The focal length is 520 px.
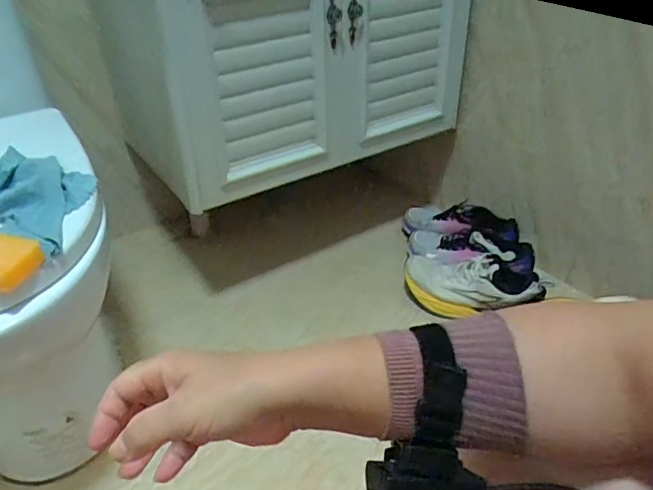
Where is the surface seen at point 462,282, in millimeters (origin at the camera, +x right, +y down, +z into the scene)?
(265, 74, 1028)

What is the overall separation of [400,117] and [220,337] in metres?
0.613

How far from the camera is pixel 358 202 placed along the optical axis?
1306 mm

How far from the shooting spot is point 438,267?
3.571 ft

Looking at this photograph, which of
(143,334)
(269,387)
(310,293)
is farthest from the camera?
(310,293)

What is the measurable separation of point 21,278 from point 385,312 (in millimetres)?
834

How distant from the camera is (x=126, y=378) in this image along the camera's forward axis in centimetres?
33.6

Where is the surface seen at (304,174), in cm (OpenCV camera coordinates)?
(-4.5, -14.0, 102.9)

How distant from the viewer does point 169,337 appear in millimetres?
1100

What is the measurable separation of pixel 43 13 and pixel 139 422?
3.629 feet

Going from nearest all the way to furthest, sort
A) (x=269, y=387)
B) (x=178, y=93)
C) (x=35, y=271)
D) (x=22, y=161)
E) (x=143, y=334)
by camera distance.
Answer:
(x=269, y=387), (x=35, y=271), (x=22, y=161), (x=178, y=93), (x=143, y=334)

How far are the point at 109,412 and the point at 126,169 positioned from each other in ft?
3.318

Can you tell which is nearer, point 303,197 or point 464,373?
point 464,373

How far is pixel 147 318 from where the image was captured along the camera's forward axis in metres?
1.106

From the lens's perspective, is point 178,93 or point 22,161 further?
point 178,93

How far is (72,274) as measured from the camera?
601 mm

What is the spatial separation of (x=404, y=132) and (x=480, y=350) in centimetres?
82.9

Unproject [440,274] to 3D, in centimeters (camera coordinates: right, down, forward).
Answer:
(23.0, 6.0, 106.3)

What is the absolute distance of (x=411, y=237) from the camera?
121.8 cm

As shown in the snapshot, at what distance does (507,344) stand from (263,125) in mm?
687

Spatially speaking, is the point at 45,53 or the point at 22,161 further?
the point at 45,53

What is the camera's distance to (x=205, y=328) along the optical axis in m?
1.141

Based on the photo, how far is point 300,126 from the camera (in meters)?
0.948
